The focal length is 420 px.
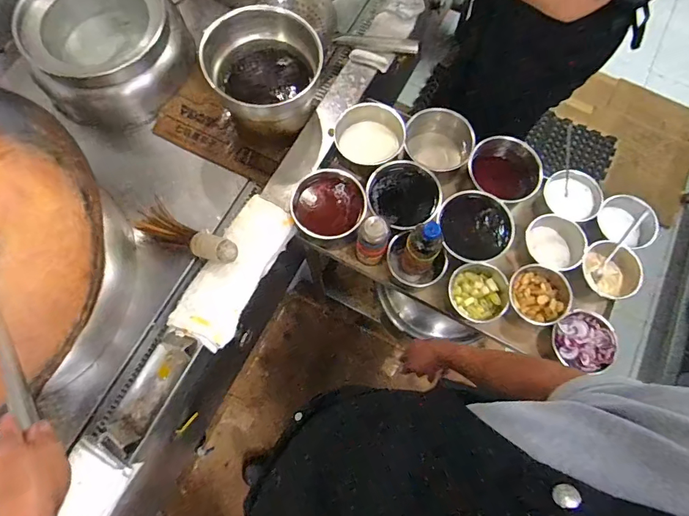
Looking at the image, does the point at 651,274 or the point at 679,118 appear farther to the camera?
the point at 679,118

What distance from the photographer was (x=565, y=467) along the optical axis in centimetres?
26.0

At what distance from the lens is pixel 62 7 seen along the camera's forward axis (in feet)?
3.353

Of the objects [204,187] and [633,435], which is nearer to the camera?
[633,435]

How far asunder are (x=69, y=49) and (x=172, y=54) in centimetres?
27.4

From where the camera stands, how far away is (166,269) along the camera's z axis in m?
1.016

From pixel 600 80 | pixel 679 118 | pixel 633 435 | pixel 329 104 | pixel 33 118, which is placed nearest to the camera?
pixel 633 435

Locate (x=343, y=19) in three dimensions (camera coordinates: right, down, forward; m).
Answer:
(-0.003, -0.716, 1.256)

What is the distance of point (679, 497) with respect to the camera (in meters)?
0.217

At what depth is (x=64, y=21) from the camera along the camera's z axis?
104.2 cm

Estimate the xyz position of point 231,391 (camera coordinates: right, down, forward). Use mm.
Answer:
(-435, 515, 1615)

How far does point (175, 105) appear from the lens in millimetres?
1061

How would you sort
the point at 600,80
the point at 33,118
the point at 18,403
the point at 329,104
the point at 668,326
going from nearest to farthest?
1. the point at 18,403
2. the point at 33,118
3. the point at 329,104
4. the point at 668,326
5. the point at 600,80

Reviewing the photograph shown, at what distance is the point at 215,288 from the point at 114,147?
52.6 centimetres

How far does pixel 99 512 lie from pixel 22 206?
56.1 centimetres

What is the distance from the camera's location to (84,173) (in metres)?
0.735

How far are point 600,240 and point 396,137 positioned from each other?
1.609 ft

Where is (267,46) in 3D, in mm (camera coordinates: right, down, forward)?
(-170, -469, 930)

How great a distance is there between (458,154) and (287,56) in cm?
45.5

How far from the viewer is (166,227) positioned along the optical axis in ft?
3.094

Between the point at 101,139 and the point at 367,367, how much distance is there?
1.216 meters

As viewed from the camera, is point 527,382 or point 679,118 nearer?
point 527,382

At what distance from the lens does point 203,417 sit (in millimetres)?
1553
